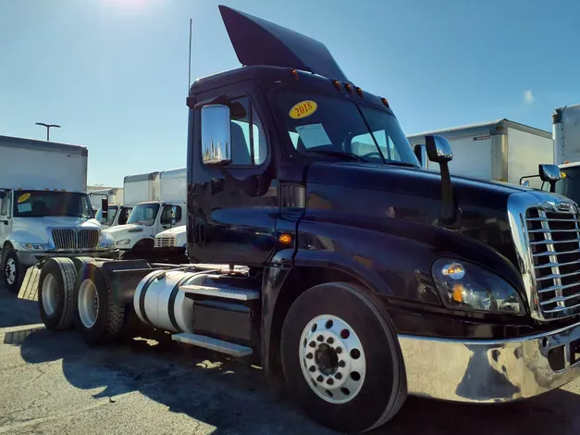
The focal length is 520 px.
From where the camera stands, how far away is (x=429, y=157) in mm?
3363

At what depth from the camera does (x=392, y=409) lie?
329 centimetres

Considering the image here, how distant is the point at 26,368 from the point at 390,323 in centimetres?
389

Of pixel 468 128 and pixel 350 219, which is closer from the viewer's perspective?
pixel 350 219

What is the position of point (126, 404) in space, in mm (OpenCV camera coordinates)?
(-1313, 1502, 4141)

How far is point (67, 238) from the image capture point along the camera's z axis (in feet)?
40.0

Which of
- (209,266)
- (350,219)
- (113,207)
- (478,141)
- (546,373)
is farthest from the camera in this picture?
(113,207)

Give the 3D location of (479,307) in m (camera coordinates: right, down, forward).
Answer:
(1.11, 0.53, 3.03)

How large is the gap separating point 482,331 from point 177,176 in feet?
52.6

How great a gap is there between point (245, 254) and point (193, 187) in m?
1.01

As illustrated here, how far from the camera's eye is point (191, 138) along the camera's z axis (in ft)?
16.5

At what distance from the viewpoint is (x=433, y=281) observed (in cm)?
312

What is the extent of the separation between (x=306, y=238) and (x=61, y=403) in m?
2.40

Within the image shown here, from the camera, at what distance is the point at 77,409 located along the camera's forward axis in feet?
13.2

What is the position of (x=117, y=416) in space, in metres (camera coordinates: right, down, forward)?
(-1.31, 1.50, 3.90)

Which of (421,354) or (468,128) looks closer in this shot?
(421,354)

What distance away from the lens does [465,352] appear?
9.82 ft

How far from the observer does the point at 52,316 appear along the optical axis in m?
7.06

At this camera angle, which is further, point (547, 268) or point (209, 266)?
point (209, 266)

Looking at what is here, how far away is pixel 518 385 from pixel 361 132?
8.04 ft

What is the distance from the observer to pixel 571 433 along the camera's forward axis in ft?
11.7

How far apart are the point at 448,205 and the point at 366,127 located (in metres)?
1.64

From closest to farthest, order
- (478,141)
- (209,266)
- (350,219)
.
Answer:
(350,219) → (209,266) → (478,141)
